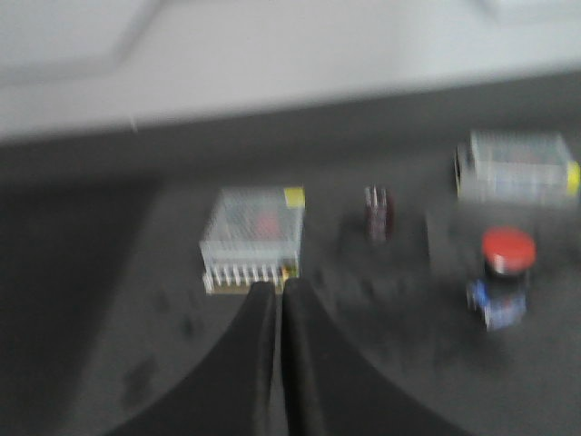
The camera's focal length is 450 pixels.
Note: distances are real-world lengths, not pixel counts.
1. Say how far pixel column 99, row 364 is from pixel column 520, row 338.
~14.0 in
2. Distance from camera to pixel column 93, row 144 minus distance to pixel column 99, row 364: what is it?
~16.3 in
3. What's the z-distance of pixel column 189, row 183 from the camera?
~25.6 in
4. Judging by depth only, is pixel column 506, row 140 nearer to the viewer than pixel column 491, row 364? True or false?
false
5. Tell me the distance from the viewpoint to pixel column 55, row 341.
~16.4 in
6. Find the real distance, not the image one, between pixel column 491, row 364 and pixel column 93, row 144.
~27.8 in
7. What's the depth to pixel column 520, row 338?
~14.8 in
